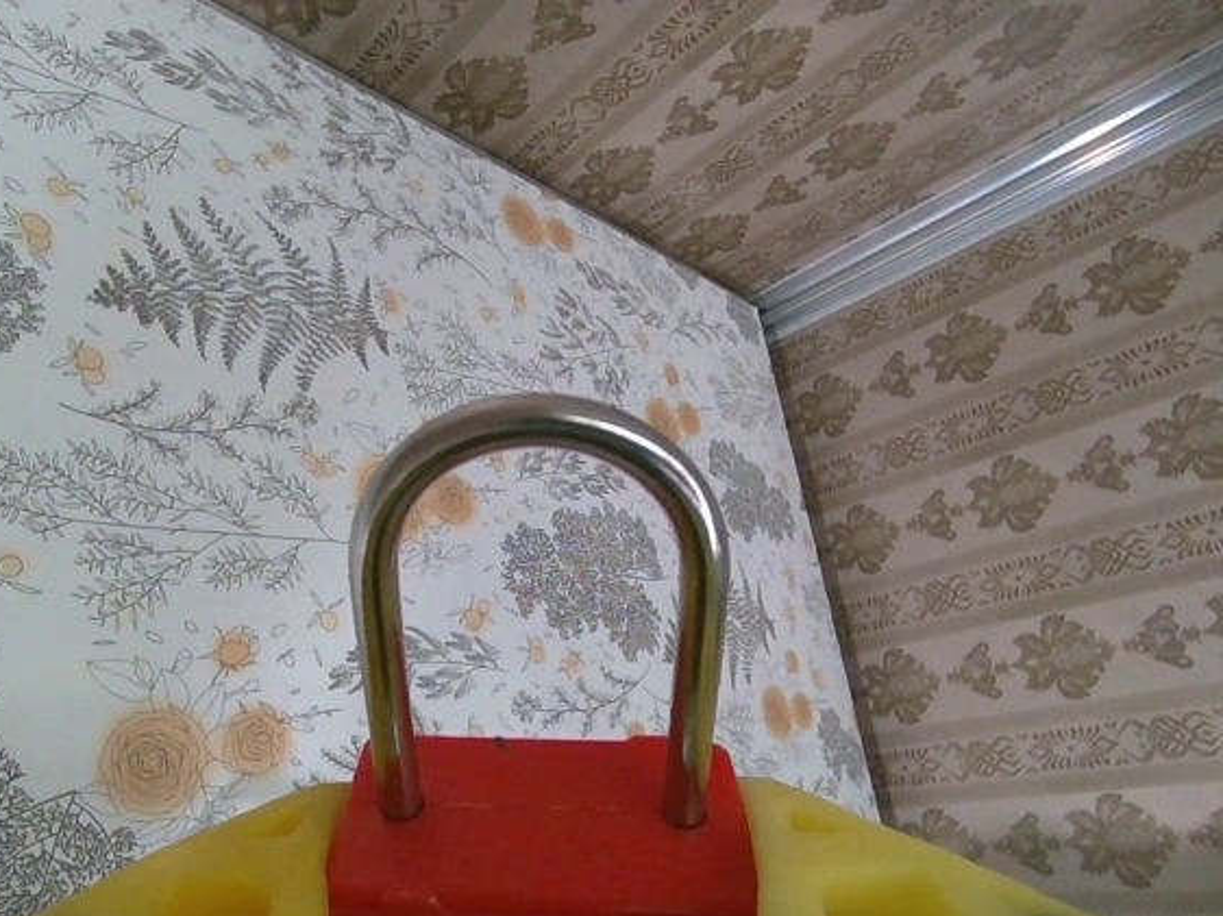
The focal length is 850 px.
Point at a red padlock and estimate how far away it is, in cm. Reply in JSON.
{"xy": [519, 901], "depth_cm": 7.2}
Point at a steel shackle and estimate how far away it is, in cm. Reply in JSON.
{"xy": [475, 429], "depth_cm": 6.3}
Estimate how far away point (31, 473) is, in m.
0.319
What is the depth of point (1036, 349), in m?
0.724
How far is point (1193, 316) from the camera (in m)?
0.649
